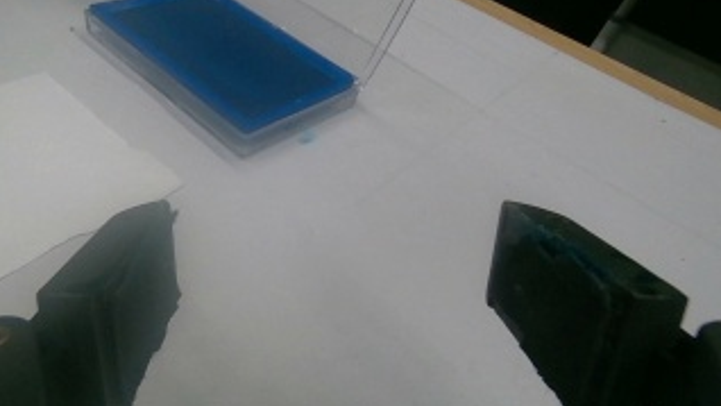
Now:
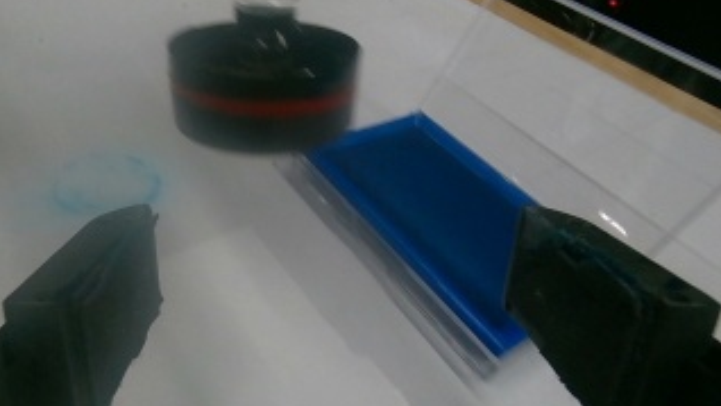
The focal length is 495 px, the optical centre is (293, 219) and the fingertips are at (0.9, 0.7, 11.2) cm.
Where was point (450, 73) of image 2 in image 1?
out of view
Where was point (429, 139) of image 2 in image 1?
[213, 2]
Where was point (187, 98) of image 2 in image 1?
out of view
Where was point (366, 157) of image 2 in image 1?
[153, 16]
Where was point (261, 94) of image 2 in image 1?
out of view
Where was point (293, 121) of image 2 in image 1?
out of view
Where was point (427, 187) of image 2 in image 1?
[205, 34]
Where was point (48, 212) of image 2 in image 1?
out of view
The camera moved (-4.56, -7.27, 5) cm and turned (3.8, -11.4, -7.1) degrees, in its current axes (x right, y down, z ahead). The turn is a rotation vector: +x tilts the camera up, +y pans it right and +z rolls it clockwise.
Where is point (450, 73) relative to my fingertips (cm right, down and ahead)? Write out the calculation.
In image 1: out of view, so can't triangulate
Depth by eye ≈ 32.2 cm
Right of the camera = (x - centre x) × depth / focal length = (450 - 293) × 32.2 / 495 = 10.2 cm
Down from the camera = (y - centre y) × depth / focal length = (73 - 219) × 32.2 / 495 = -9.5 cm
Offset = (right, down, depth) - fingertips = (10.2, -9.5, 32.2) - (0.9, 0.7, 11.2) = (9.3, -10.2, 21.0) cm
Between the fingers? no
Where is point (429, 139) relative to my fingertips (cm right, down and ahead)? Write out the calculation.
In image 1: (213, 2)
Lens distortion: small
Without the rotation = (213, 2) rotated by (-3.8, 11.4, 7.1) degrees = (337, 40)
Parallax in y = 40 - 139 = -99 px
Pixels from centre = 40 - 219 = -179 px
Depth = (focal length × move down - pixels from centre × move ahead) / parallax = (495 × (-7.27) - (-179) × 5) / (-99) = (-3598.65 - (-895)) / (-99) = -2703.65 / (-99) = 27.3 cm
Right of the camera = (x - centre x) × depth / focal length = (429 - 293) × 27.3 / 495 = 7.5 cm
Down from the camera = (y - centre y) × depth / focal length = (139 - 219) × 27.3 / 495 = -4.4 cm
Offset = (right, down, depth) - fingertips = (7.5, -4.4, 27.3) - (0.9, 0.7, 11.2) = (6.6, -5.1, 16.1) cm
Between the fingers? no
